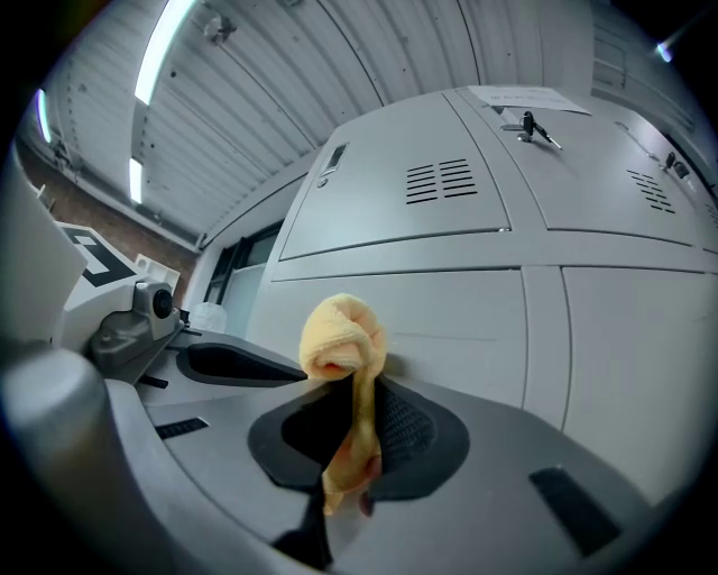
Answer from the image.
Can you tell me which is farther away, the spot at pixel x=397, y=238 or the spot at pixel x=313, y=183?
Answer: the spot at pixel x=313, y=183
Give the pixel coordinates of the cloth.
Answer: x=342, y=343
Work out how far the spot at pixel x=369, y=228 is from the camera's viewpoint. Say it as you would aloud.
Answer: six inches
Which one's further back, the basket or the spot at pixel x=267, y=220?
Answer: not in frame
